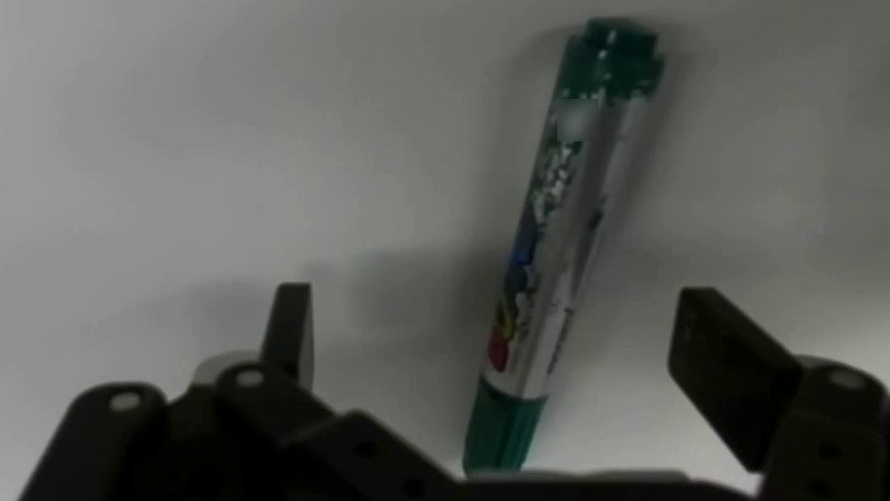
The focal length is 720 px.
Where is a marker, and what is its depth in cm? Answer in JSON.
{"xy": [610, 66], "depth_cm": 14.1}
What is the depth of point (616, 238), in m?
0.174
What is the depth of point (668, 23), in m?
0.153
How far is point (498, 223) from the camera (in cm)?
17.3
